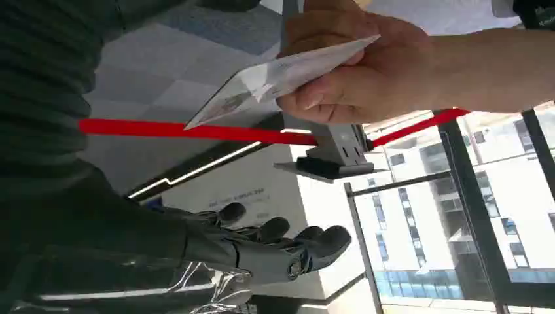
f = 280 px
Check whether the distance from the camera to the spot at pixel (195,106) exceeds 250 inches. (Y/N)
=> N
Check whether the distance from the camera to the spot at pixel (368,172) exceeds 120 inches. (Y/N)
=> N
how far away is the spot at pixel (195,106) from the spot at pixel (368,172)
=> It's about 196.6 centimeters.
